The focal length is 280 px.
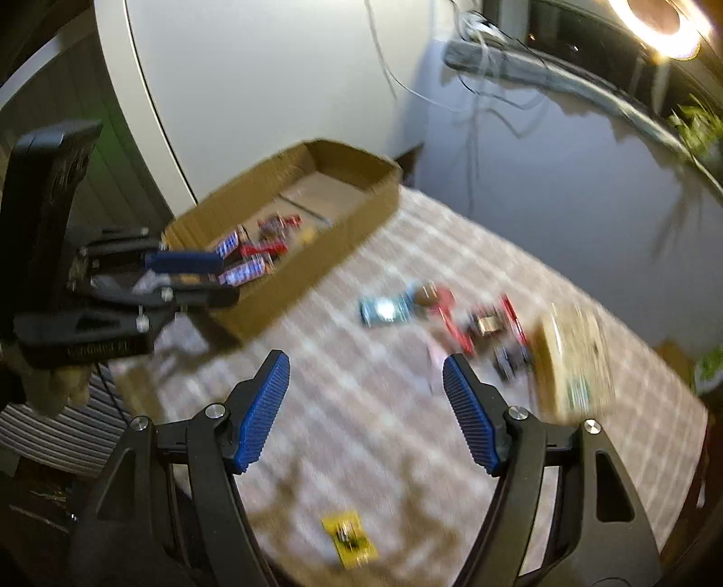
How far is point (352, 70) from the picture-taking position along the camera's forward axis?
1.330 ft

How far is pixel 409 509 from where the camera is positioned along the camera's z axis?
0.159 meters

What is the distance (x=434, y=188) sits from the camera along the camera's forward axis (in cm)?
82.6

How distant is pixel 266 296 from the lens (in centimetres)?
23.2

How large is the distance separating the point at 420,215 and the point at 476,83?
45.8 centimetres

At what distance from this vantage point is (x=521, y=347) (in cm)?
22.6

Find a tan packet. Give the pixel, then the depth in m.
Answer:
[574, 361], 0.185 m

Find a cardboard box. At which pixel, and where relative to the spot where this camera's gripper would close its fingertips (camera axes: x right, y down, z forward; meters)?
[356, 216], offset (-0.008, -0.105, 0.145)

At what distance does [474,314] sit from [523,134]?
548mm

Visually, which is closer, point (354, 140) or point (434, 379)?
point (434, 379)

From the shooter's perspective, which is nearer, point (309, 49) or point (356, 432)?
point (356, 432)

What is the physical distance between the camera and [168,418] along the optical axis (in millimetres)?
199

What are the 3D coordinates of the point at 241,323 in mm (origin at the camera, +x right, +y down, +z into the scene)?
(-106, 33, 226)

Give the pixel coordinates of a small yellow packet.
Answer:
(349,537)

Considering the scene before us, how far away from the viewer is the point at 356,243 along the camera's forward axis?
0.304 m

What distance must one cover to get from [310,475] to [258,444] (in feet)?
0.471

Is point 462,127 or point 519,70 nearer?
point 519,70

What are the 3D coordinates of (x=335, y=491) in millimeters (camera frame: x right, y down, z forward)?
(-22, 159, 170)

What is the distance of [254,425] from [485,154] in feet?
2.467

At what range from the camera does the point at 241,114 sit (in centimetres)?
31.8

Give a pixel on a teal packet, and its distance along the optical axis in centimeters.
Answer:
[387, 309], 26.1 centimeters
